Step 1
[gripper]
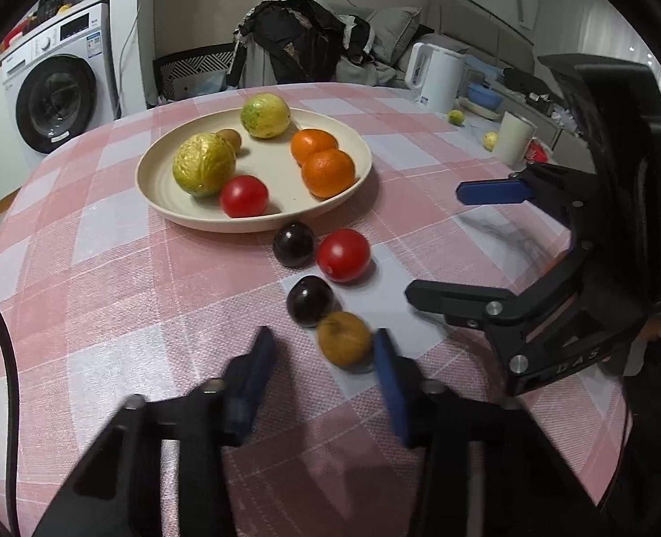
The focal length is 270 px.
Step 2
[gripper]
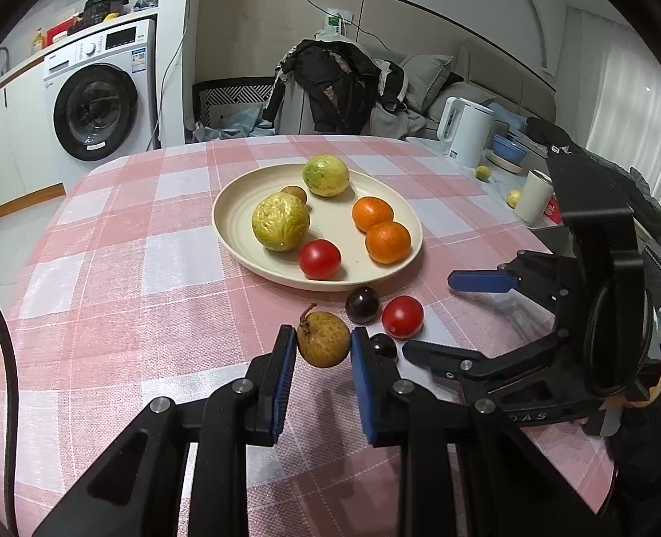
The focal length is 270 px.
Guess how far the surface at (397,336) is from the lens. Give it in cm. 18.2 cm
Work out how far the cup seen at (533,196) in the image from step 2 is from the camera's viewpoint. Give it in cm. 57.0 cm
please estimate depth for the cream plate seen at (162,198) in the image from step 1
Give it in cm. 18.4 cm
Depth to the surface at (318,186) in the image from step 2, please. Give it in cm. 30.9 cm
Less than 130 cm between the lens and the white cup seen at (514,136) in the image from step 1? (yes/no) yes
